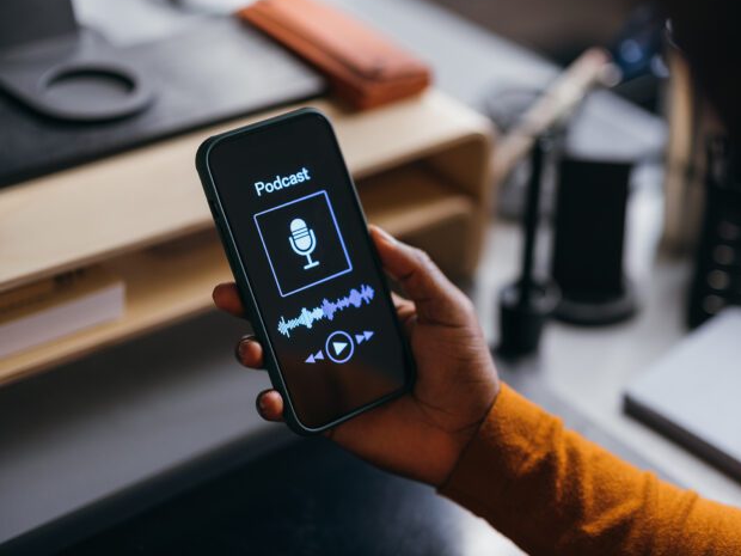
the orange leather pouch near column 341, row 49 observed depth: 119.9 cm.
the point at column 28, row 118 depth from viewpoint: 109.8 cm.
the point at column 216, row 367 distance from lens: 115.9 cm.
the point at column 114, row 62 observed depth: 116.2 cm.
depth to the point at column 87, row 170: 108.8 cm.
